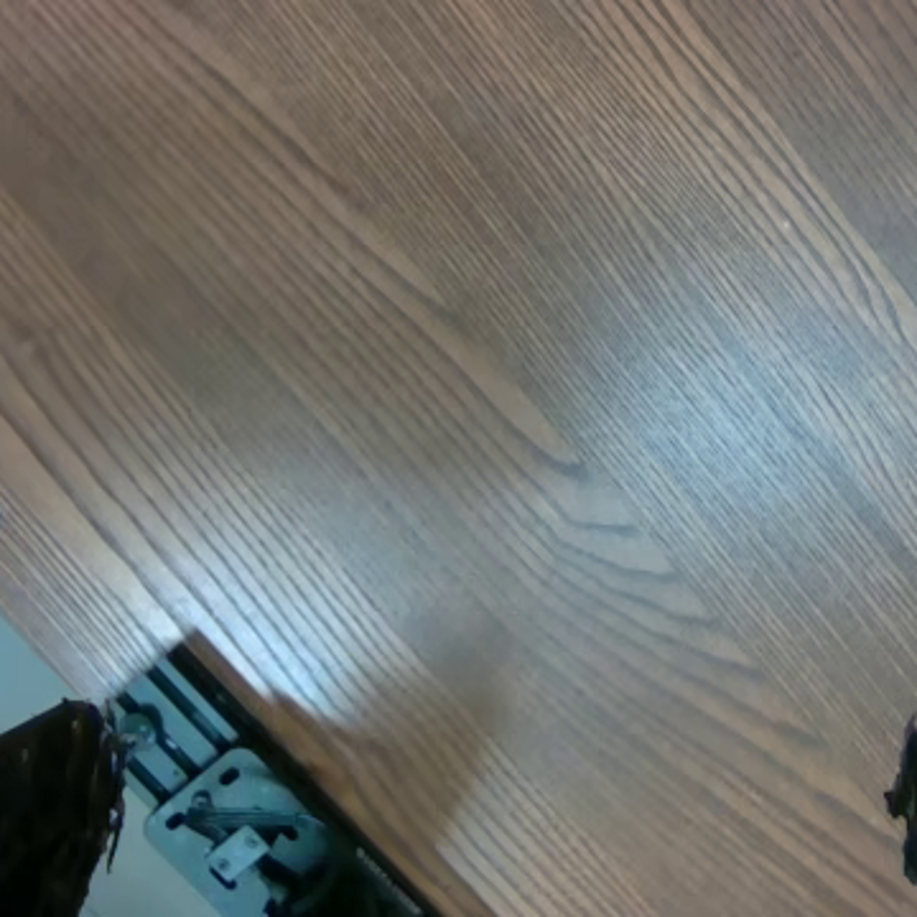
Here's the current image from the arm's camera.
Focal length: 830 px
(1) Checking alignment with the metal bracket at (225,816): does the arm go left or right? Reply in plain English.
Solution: Going by the photo, left.
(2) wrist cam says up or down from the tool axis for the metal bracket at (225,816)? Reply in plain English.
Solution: Down, in the camera frame.
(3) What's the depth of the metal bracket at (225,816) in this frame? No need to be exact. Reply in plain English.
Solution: It's 388 mm away.
